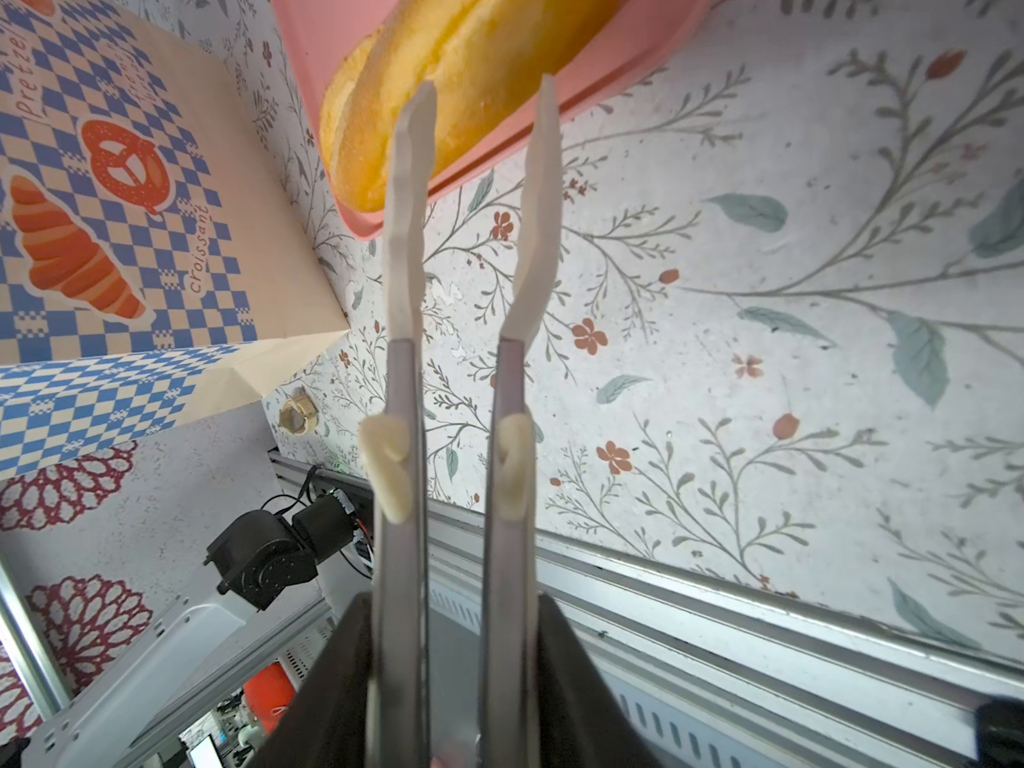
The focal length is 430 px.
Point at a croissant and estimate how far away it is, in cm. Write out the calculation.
Position in the image: (73, 267)
Edge pixels: (37, 288), (89, 232)
Span in the image = sqrt((89 - 37)**2 + (288 - 232)**2) = 76 px
Physical span ~ 3.9 cm
Depth = focal length * physical span / span in the image = 430 * 3.9 / 76 = 22.1 cm
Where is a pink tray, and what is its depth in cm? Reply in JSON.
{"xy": [325, 27], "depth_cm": 28.5}
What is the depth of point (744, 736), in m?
0.227
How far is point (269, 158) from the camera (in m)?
0.405
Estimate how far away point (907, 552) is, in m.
0.152
